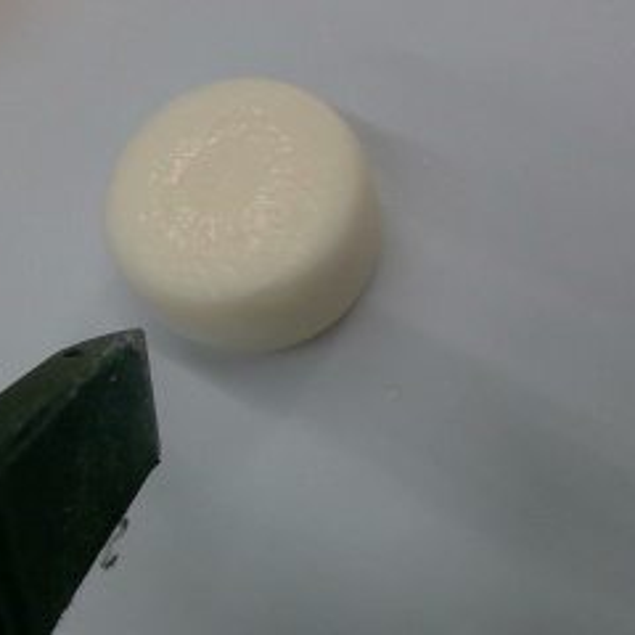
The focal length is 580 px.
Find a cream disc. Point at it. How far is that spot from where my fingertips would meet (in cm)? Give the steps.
Where the fingertips would meet: at (436, 350), depth ~ 11.2 cm
Cream disc: at (244, 215), depth ~ 12.8 cm
Forward = object depth - fingertip depth = 12.8 - 11.2 = 1.6 cm
Right of the fingertips ~ -4.1 cm
Down from the fingertips ~ -2.9 cm
Distance = sqrt(forward**2 + right**2 + down**2) = sqrt(1.6**2 + (-4.1)**2 + (-2.9)**2) = 5.3 cm
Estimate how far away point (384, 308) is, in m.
0.153
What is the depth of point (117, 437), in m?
0.081
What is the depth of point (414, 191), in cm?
16.4
